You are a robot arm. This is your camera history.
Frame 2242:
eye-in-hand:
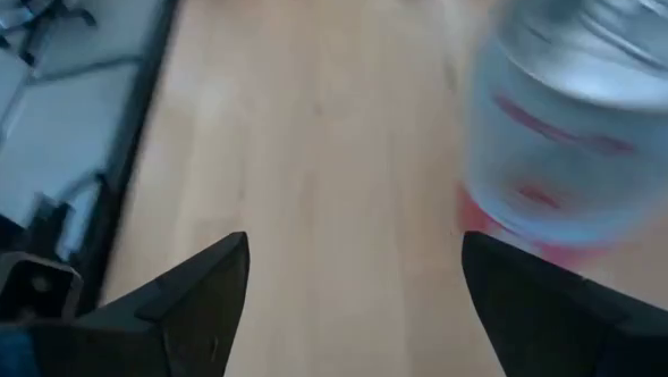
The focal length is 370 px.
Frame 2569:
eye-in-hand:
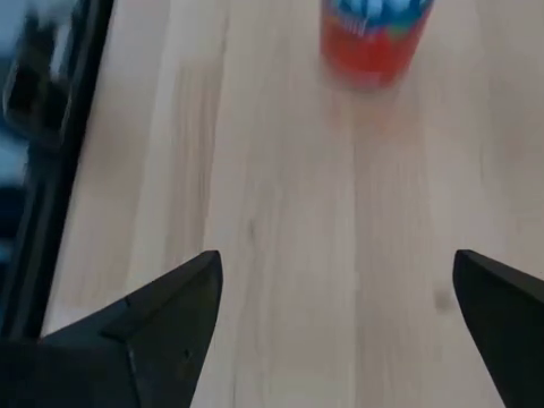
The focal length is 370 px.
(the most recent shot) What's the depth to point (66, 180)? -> That's 0.256 m.
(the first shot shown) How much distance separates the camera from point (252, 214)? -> The camera is 0.223 m from point (252, 214).
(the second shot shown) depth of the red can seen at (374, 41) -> Depth: 0.211 m.
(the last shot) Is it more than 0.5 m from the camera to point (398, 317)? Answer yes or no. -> no
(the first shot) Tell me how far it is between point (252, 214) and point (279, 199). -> Roughly 0.019 m in a straight line.
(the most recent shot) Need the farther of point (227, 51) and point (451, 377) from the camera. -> Point (227, 51), it's more distant.
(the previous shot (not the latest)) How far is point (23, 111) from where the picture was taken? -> I'd estimate 1.476 m.
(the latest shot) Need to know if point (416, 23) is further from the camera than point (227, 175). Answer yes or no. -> no
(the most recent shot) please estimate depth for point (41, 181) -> Somewhere near 0.253 m.
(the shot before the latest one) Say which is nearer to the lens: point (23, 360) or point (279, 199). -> Point (23, 360) is closer to the camera.
